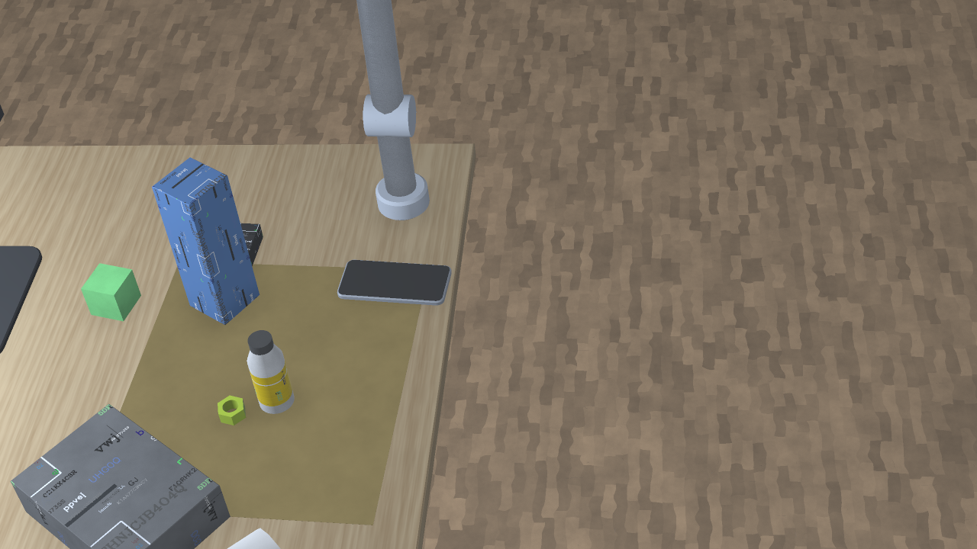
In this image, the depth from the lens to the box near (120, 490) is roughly 5.5 feet.
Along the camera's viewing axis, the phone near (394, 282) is 6.4 feet out.
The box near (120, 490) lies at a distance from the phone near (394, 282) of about 1.6 feet.
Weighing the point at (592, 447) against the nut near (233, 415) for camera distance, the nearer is the nut near (233, 415).
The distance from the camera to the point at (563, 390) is 9.5 feet.
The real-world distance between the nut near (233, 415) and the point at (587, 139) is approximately 6.0 feet.
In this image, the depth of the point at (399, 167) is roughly 6.6 feet.
